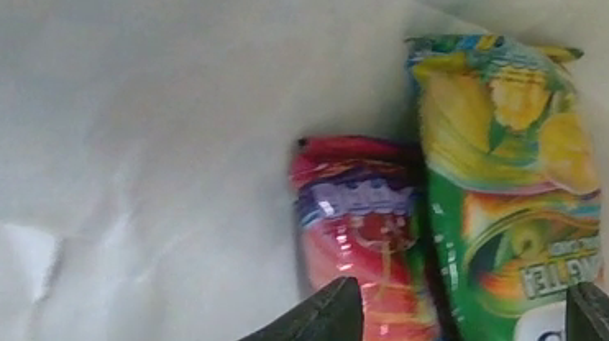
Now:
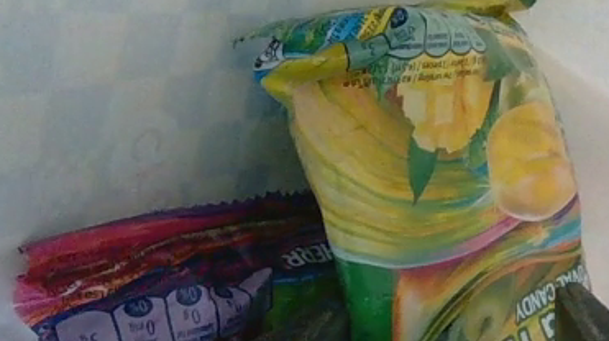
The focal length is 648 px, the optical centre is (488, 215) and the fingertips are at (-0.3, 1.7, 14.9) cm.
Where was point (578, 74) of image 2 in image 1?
out of view
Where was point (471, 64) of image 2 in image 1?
[537, 78]
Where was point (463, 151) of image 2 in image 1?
[523, 131]
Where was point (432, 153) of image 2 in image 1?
[504, 127]
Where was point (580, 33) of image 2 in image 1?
out of view
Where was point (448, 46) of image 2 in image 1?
[525, 64]
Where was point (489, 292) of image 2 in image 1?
[531, 225]
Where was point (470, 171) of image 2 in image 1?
[526, 145]
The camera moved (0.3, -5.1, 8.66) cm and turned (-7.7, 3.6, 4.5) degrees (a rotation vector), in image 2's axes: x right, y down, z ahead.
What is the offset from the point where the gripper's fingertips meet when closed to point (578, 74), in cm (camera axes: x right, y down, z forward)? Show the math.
Match in image 1: out of view, so can't triangulate
Estimated depth ≈ 24.0 cm
Right of the camera = (x - centre x) × depth / focal length = (578 - 488) × 24.0 / 648 = 3.3 cm
Down from the camera = (y - centre y) × depth / focal length = (74 - 215) × 24.0 / 648 = -5.2 cm
Offset = (right, down, depth) - fingertips = (3.3, -5.2, 24.0) - (-0.3, 1.7, 14.9) = (3.6, -6.9, 9.1) cm
Between the fingers? no
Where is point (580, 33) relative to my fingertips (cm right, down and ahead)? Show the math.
Match in image 1: out of view, so can't triangulate
Estimated depth ≈ 23.0 cm
Right of the camera = (x - centre x) × depth / focal length = (580 - 488) × 23.0 / 648 = 3.3 cm
Down from the camera = (y - centre y) × depth / focal length = (33 - 215) × 23.0 / 648 = -6.5 cm
Offset = (right, down, depth) - fingertips = (3.3, -6.5, 23.0) - (-0.3, 1.7, 14.9) = (3.6, -8.2, 8.1) cm
Between the fingers? no
